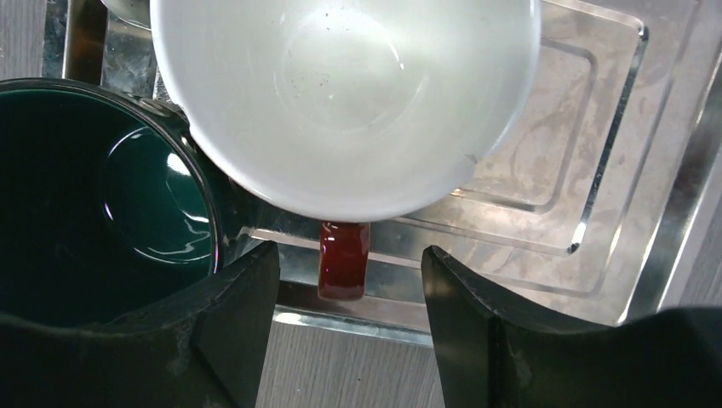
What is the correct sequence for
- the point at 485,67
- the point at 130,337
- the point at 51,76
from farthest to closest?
the point at 51,76, the point at 485,67, the point at 130,337

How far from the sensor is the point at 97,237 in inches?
6.53

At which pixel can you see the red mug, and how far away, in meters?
[340,94], 0.185 meters

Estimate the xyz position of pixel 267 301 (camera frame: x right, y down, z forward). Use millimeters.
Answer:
(-32, 34, 133)

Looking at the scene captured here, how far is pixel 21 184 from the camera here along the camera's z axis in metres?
0.130

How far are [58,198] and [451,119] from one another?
0.156 m

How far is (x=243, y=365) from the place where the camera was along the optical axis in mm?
105

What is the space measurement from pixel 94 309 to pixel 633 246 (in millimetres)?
274

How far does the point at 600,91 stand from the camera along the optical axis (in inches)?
7.70

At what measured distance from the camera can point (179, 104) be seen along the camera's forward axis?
0.336 ft

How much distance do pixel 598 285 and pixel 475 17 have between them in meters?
0.180

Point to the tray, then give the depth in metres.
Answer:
[596, 127], 0.199 metres

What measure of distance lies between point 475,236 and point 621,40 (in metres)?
0.128

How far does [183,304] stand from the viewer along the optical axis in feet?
0.280

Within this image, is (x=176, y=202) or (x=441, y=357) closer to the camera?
(x=441, y=357)

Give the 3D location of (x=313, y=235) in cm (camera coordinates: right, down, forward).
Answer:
(-2.3, 1.5, 19.8)

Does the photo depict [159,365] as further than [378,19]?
No

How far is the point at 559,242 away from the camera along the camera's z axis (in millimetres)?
210

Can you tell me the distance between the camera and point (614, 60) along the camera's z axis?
193mm
